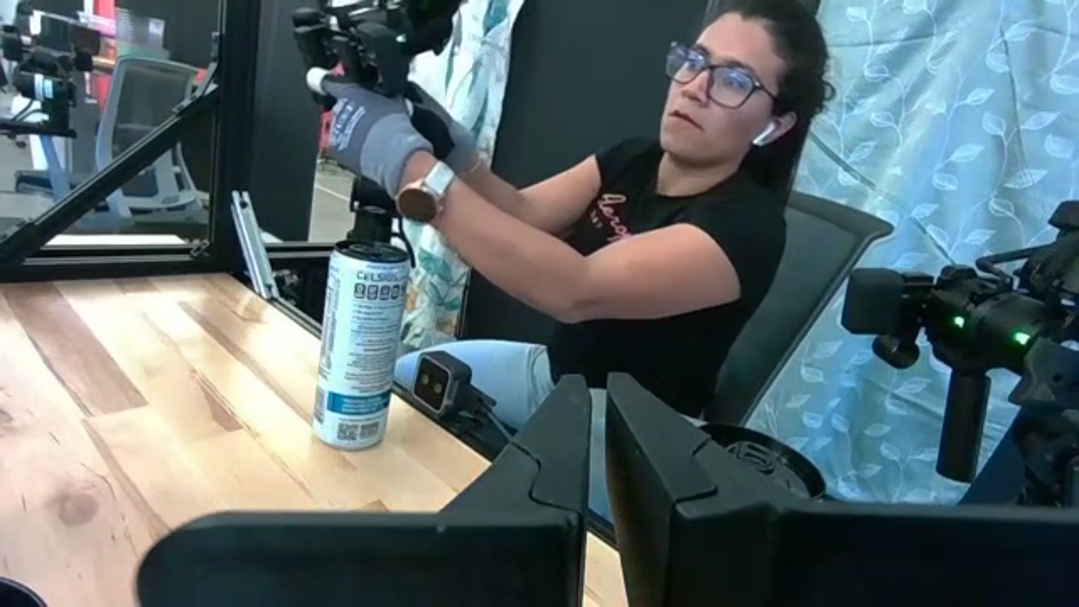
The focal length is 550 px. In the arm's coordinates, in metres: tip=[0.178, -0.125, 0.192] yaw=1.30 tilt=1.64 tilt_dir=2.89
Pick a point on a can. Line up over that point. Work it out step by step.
Can: at (368, 263)
Going straight down, the gripper lands: below the picture
Offset right in the picture ≈ -0.129 m
Offset up in the picture ≈ 0.286 m
Picture right, in the arm's axes = (cos(yaw), sin(yaw)) = (cos(1.30), sin(1.30)) = (0.267, 0.964)
Picture up, in the arm's axes = (-sin(yaw), cos(yaw)) = (-0.964, 0.267)
Move = offset right × picture right + offset up × picture up = -0.129 × (0.267, 0.964) + 0.286 × (-0.964, 0.267) = (-0.310, -0.048) m
Target = tip + move = (0.178, -0.125) + (-0.310, -0.048) = (-0.132, -0.173) m
Length of the move = √((-0.310)² + (-0.048)²) = 0.314 m
Lined up before moving (within 0.02 m)? 0.314 ≥ 0.02, so no
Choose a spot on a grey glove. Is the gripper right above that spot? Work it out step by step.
Grey glove: at (376, 140)
Going straight down, the gripper lands: below the picture
Offset right in the picture ≈ -0.148 m
Offset up in the picture ≈ 0.335 m
Picture right, in the arm's axes = (cos(yaw), sin(yaw)) = (cos(1.30), sin(1.30)) = (0.267, 0.964)
Picture up, in the arm's axes = (-sin(yaw), cos(yaw)) = (-0.964, 0.267)
Move = offset right × picture right + offset up × picture up = -0.148 × (0.267, 0.964) + 0.335 × (-0.964, 0.267) = (-0.362, -0.053) m
Target = tip + move = (0.178, -0.125) + (-0.362, -0.053) = (-0.184, -0.178) m
Length of the move = √((-0.362)² + (-0.053)²) = 0.366 m
Lined up (within 0.02 m)? 0.366 ≥ 0.02, so no
